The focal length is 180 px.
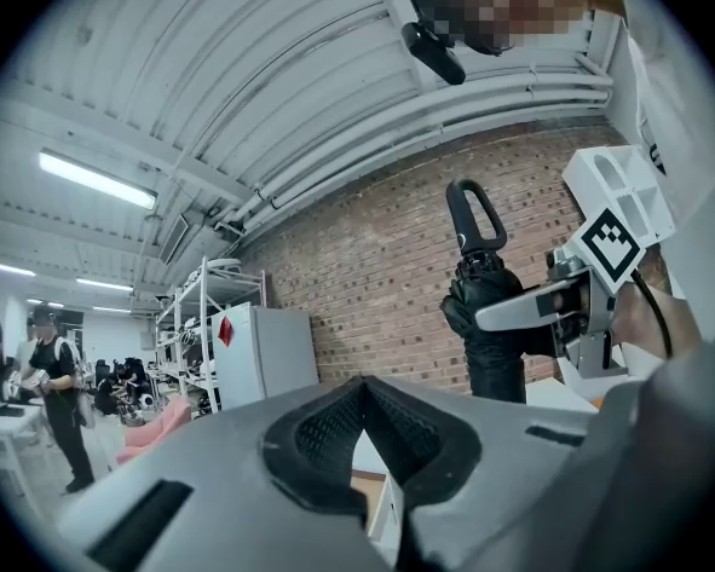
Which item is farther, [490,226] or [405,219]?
[405,219]

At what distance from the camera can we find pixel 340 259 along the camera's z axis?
4.772 feet

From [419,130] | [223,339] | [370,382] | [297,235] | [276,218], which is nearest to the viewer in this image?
[370,382]

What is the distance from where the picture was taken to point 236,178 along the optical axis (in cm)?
155.1

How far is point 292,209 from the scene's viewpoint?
1.80 m

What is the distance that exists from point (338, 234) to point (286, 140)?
100.6 cm

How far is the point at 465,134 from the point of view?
1.13 m

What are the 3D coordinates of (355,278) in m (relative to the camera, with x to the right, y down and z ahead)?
(-0.018, -0.055, 1.373)

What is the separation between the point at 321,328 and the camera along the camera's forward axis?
1445 mm

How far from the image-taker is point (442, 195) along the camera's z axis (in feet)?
3.84

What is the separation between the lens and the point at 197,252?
197.7cm

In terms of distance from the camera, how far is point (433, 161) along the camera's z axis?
4.028 ft

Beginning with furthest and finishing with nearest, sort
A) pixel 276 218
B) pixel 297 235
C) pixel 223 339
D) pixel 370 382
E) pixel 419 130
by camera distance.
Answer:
1. pixel 276 218
2. pixel 297 235
3. pixel 419 130
4. pixel 223 339
5. pixel 370 382

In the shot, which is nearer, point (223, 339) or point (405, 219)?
point (223, 339)

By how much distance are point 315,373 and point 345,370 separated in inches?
9.18

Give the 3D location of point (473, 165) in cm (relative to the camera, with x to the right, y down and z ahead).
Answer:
(86.7, -91.0, 108.8)

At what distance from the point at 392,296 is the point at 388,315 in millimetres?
126

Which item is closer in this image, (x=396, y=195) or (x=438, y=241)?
(x=438, y=241)

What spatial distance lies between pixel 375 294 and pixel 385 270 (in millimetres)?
185

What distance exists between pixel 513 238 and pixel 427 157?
912 mm

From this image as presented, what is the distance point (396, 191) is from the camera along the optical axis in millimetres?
1328

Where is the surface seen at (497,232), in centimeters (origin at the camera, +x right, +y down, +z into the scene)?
(18.2, -7.0, 19.9)

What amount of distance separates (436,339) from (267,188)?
1.74 m
